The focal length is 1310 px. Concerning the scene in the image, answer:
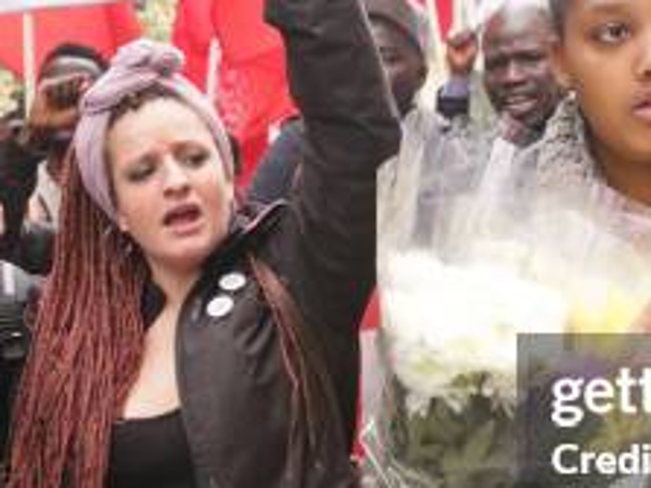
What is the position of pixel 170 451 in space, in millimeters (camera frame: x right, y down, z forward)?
(-283, 380, 2424)

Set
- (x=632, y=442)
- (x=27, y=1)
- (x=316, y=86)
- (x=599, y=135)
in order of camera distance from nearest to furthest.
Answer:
(x=632, y=442)
(x=599, y=135)
(x=316, y=86)
(x=27, y=1)

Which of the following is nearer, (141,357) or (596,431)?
(596,431)

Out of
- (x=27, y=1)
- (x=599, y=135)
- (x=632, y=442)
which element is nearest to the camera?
(x=632, y=442)

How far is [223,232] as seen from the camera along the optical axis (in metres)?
2.60

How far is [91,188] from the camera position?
269 centimetres

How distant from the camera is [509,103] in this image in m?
4.86

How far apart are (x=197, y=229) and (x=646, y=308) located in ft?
4.66

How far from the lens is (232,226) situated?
2.61 meters

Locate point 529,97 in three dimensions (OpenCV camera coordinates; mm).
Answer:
(752, -537, 4803)

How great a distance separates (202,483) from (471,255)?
1109mm

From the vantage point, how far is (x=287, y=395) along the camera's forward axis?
2.43 metres

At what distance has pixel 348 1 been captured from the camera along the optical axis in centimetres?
233

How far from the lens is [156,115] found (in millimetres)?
2651

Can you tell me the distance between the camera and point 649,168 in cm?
172

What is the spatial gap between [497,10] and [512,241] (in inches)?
147

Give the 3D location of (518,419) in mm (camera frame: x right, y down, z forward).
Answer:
(191, 174, 1302)

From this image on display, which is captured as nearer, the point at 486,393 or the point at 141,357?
the point at 486,393

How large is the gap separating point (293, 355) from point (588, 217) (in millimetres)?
1163

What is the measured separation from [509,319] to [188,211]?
1.39m

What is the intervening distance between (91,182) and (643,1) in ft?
4.41

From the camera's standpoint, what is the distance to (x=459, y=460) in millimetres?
1354

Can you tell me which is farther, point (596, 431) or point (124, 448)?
point (124, 448)
